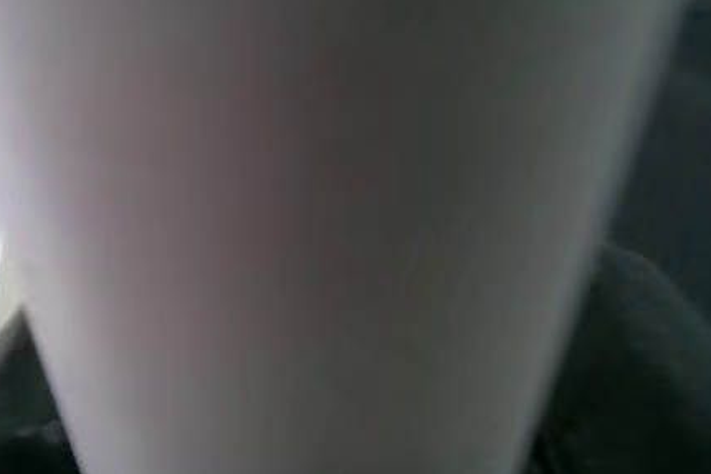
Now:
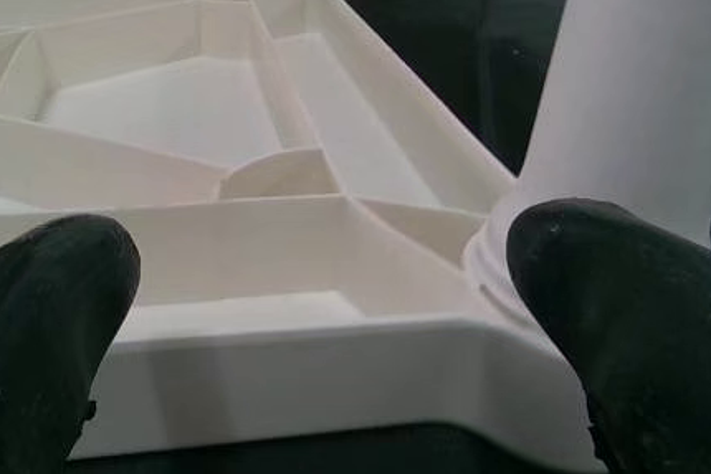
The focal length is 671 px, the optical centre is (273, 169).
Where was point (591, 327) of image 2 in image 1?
on the gripper
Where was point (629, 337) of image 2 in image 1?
on the gripper
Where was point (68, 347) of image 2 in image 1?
on the gripper
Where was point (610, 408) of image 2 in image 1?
on the gripper
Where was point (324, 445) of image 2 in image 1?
out of view
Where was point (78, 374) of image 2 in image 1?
on the gripper
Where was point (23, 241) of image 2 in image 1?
on the gripper
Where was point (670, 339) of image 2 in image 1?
on the gripper
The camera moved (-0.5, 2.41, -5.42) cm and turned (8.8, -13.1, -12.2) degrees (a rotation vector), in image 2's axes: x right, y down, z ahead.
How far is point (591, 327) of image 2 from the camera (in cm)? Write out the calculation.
Same point in image 1: it moves with the camera, so can't triangulate
Depth ≈ 8.1 cm
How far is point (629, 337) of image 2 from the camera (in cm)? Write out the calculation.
Same point in image 1: it moves with the camera, so can't triangulate
Depth ≈ 7.4 cm
